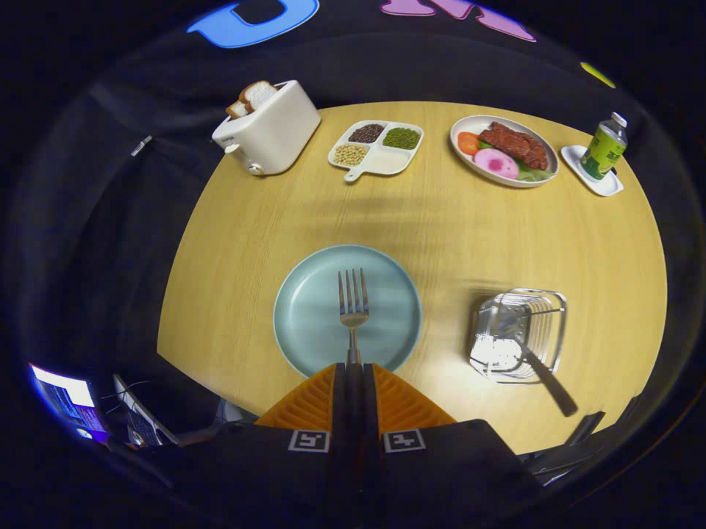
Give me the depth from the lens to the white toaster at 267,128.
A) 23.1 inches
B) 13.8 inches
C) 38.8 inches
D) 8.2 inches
B
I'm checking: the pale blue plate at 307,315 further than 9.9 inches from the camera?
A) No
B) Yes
B
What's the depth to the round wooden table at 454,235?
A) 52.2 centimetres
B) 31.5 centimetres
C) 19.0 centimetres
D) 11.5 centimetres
B
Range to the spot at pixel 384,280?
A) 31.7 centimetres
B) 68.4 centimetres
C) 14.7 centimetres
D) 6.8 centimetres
A
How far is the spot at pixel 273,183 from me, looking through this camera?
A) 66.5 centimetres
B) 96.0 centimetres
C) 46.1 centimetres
C
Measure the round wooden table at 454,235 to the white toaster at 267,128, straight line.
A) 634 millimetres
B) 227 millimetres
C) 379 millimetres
C
